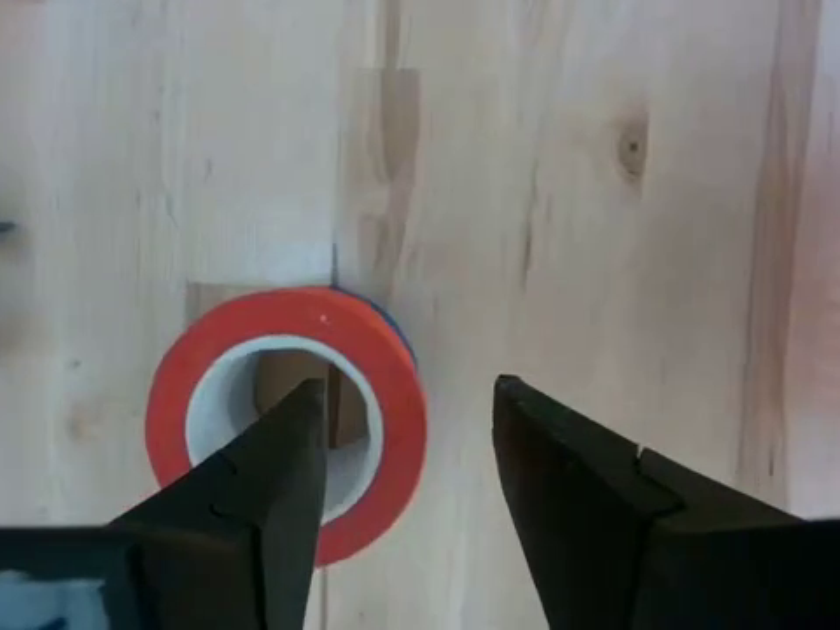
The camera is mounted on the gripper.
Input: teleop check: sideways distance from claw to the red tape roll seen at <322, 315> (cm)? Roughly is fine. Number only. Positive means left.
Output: 2
